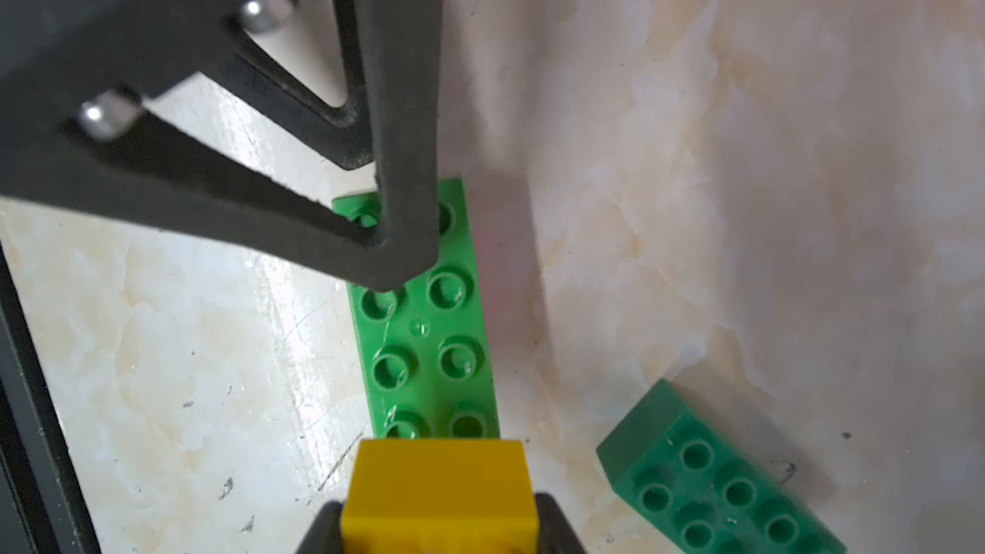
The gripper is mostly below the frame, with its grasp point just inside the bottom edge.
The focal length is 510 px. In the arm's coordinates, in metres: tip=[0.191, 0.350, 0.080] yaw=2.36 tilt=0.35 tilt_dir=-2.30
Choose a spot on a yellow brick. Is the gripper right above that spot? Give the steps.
Yellow brick: at (441, 522)
Going straight down, the gripper lands at: (447, 535)
Offset right in the picture ≈ -0.001 m
Offset up in the picture ≈ 0.011 m
Picture right, in the arm's axes = (cos(yaw), sin(yaw)) = (cos(2.36), sin(2.36)) = (-0.710, 0.704)
Picture up, in the arm's axes = (-sin(yaw), cos(yaw)) = (-0.704, -0.710)
Move = offset right × picture right + offset up × picture up = -0.001 × (-0.710, 0.704) + 0.011 × (-0.704, -0.710) = (-0.007, -0.009) m
Target = tip + move = (0.191, 0.350) + (-0.007, -0.009) = (0.184, 0.341) m
Length of the move = √((-0.007)² + (-0.009)²) = 0.011 m
Lined up (within 0.02 m)? 0.011 < 0.02, so yes
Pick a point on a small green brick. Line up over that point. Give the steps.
Small green brick: at (672, 466)
Going straight down, the gripper lands at: (447, 535)
Offset right in the picture ≈ 0.064 m
Offset up in the picture ≈ -0.014 m (as if seen from straight overhead; perspective puts the point's pixel above the landing spot)
Picture right, in the arm's axes = (cos(yaw), sin(yaw)) = (cos(2.36), sin(2.36)) = (-0.710, 0.704)
Picture up, in the arm's axes = (-sin(yaw), cos(yaw)) = (-0.704, -0.710)
Move = offset right × picture right + offset up × picture up = 0.064 × (-0.710, 0.704) + (-0.014) × (-0.704, -0.710) = (-0.036, 0.055) m
Target = tip + move = (0.191, 0.350) + (-0.036, 0.055) = (0.155, 0.405) m
Length of the move = √((-0.036)² + 0.055²) = 0.066 m
Lined up before the move (within 0.02 m)? 0.066 ≥ 0.02, so no
